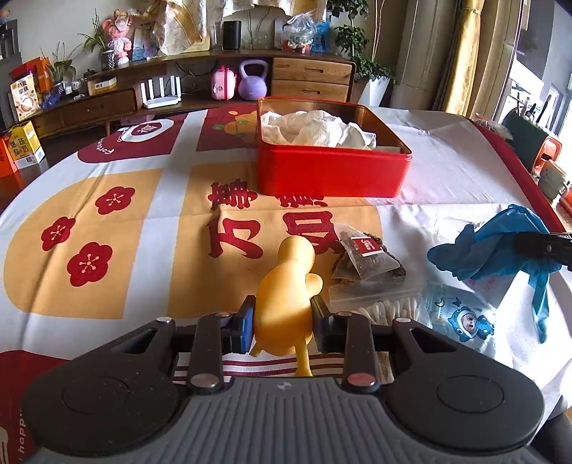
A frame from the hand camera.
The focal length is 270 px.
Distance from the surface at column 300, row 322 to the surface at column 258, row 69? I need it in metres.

1.626 metres

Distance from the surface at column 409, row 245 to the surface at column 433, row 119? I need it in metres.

0.472 metres

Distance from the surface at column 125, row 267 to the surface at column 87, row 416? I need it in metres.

0.195 metres

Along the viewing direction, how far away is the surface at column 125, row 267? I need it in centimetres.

20.7 centimetres

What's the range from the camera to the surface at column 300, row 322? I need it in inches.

4.8 inches

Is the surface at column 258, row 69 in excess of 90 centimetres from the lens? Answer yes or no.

Yes

